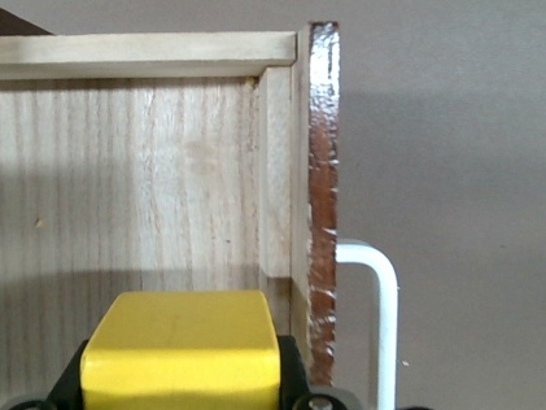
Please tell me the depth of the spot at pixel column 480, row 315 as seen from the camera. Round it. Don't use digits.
thirty-seven centimetres
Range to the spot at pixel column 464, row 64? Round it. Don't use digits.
thirty-four centimetres
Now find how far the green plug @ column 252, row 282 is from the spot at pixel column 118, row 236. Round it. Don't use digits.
green plug not visible
